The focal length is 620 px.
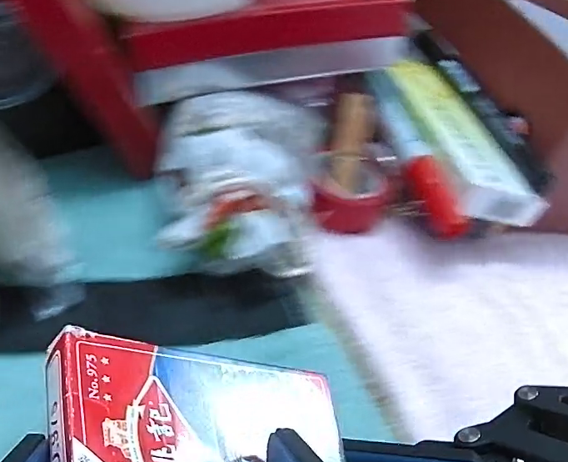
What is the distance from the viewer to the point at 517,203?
1.041 ft

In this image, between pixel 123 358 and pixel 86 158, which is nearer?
pixel 123 358

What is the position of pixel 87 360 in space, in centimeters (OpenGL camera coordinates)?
(-4.7, -3.1, -14.2)

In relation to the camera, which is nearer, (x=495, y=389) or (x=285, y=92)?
(x=495, y=389)

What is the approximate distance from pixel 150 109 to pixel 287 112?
2.63 inches

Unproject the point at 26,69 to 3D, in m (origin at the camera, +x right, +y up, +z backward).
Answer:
(-0.105, 0.070, -0.240)

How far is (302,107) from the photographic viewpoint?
315 mm

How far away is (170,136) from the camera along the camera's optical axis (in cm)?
27.4

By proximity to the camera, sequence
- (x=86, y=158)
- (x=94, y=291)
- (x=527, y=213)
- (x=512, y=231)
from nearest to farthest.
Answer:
(x=94, y=291) < (x=86, y=158) < (x=527, y=213) < (x=512, y=231)

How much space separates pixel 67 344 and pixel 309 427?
7.0cm

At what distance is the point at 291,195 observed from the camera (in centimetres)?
25.7

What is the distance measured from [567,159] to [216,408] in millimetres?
269

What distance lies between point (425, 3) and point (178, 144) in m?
0.250

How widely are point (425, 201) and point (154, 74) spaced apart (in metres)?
0.142

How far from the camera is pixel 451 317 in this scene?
289 mm

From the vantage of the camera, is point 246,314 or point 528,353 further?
point 528,353

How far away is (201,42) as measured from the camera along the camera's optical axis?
28.2cm

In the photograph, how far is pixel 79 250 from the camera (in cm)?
24.4

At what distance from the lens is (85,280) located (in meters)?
0.233

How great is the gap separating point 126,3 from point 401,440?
0.727 feet

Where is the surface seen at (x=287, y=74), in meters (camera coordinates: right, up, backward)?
(0.004, 0.077, -0.304)

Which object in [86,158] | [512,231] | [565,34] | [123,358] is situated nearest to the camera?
[123,358]

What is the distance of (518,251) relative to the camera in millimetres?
357
